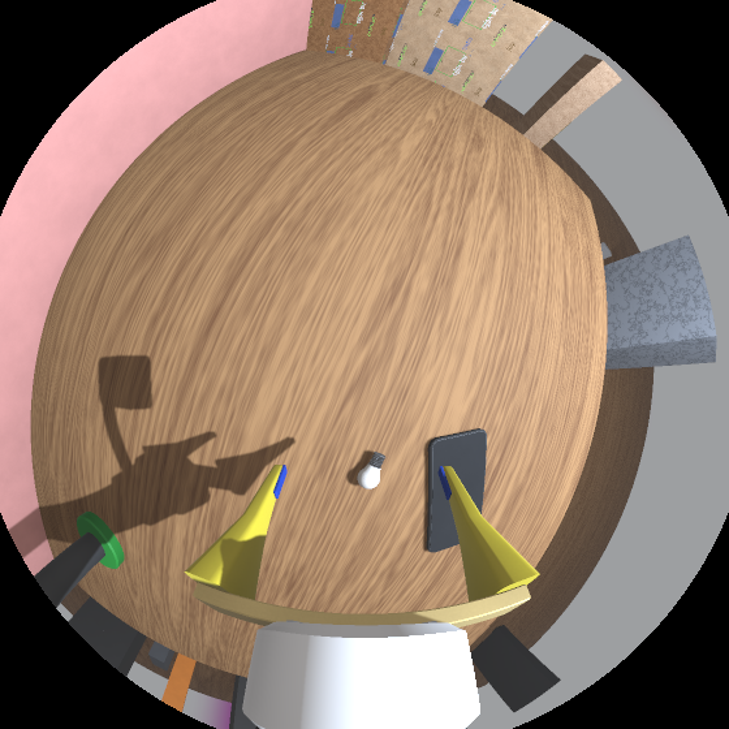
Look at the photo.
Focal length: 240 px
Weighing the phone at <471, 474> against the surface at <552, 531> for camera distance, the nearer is the phone at <471, 474>.
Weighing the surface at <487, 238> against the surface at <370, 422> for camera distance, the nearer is the surface at <370, 422>.
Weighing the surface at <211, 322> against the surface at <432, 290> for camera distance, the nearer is the surface at <211, 322>.
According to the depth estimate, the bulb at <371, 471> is 0.200 metres from the camera.
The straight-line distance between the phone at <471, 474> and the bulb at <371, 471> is 0.117 metres.
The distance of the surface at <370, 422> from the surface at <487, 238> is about 0.270 metres.
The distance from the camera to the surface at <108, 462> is 0.155 metres.
